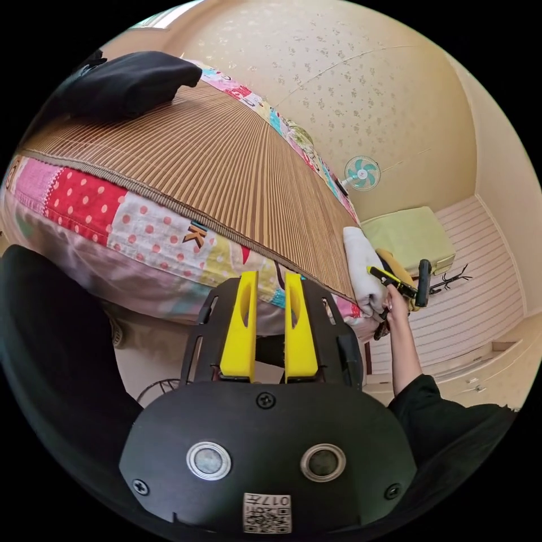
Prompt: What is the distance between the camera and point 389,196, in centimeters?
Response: About 198.3 cm from the camera.

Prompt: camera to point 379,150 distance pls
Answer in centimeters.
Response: About 138.2 cm from the camera.

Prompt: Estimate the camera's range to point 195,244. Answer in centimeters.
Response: The camera is 20.5 cm from point 195,244.

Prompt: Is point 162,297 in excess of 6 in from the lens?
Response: Yes

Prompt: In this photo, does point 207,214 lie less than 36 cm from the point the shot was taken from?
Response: Yes

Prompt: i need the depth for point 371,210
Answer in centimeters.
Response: 231.2 cm or so.

